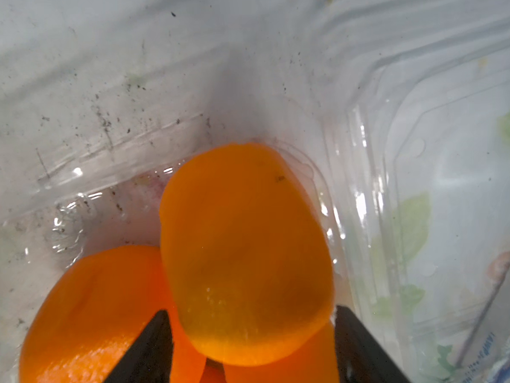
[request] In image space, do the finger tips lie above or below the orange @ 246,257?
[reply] Below
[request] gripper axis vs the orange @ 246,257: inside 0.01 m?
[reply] No
